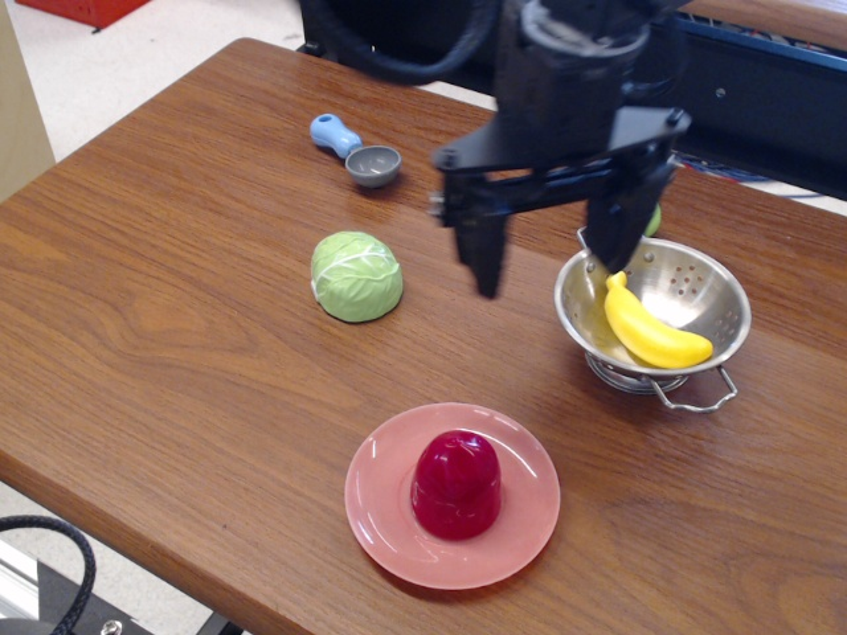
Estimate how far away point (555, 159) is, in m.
0.282
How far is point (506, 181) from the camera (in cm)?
30.3
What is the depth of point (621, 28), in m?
0.248
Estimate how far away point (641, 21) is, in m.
0.254
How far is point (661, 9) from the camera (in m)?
0.243
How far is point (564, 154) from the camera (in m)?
0.282
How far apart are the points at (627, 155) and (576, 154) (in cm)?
3.7
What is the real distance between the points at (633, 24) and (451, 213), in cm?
8.8
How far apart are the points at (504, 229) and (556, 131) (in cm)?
4.1
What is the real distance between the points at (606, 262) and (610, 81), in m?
0.092
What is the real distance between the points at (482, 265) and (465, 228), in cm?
1.7
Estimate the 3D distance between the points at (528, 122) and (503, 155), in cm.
1.5
